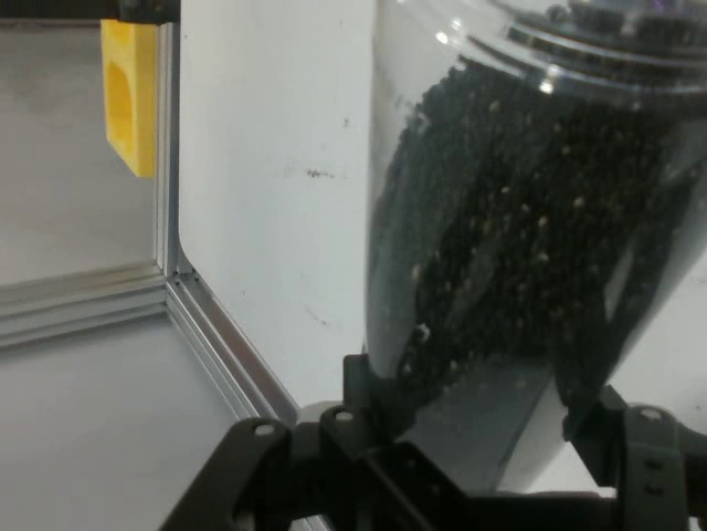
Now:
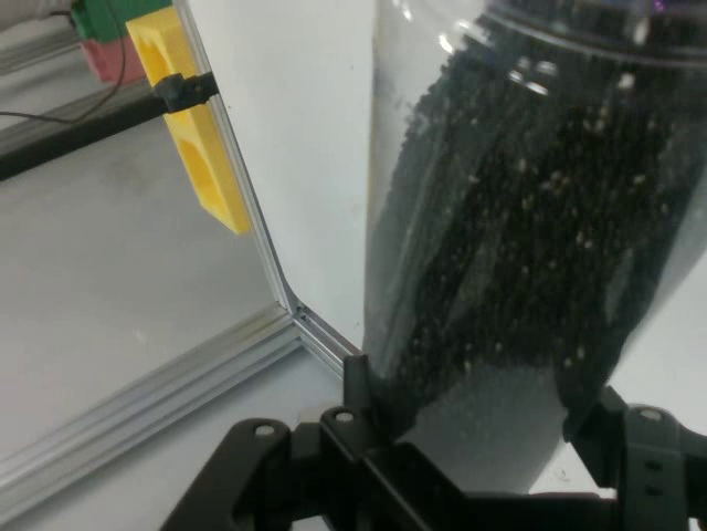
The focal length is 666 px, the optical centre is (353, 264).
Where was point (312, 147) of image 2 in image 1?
[264, 99]
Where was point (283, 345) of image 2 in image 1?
[145, 305]
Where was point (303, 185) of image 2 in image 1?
[238, 136]
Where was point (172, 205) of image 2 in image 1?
[68, 134]
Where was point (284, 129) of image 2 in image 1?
[240, 74]
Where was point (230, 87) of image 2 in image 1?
[195, 17]
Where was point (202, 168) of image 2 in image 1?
[123, 99]
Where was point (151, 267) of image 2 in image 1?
[24, 186]
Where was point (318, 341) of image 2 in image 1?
[186, 311]
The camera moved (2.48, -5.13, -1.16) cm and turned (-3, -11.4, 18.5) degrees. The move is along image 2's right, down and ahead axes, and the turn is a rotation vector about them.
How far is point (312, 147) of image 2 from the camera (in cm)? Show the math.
Match in image 1: (264, 99)
Lens distortion: small
With the camera's turn undone = (264, 99) rotated by (3, 11.4, -18.5) degrees = (341, 80)
Disparity in y = 80 - 147 = -67 px
Pixels from centre = 80 - 264 = -184 px
Depth = (focal length * move down - pixels from centre * move ahead) / disparity = (666 * (-5.13) - (-184) * (-1.16)) / (-67) = (-3416.58 - 213.44) / (-67) = -3630.02 / (-67) = 54.2 cm
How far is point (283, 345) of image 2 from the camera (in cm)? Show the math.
Match in image 1: (145, 305)
Lens distortion: small
With the camera's turn undone = (145, 305) rotated by (3, 11.4, -18.5) degrees = (299, 310)
Disparity in y = 310 - 345 = -35 px
Pixels from centre = 310 - 264 = 46 px
Depth = (focal length * move down - pixels from centre * move ahead) / disparity = (666 * (-5.13) - 46 * (-1.16)) / (-35) = (-3416.58 - (-53.36)) / (-35) = -3363.22 / (-35) = 96.1 cm
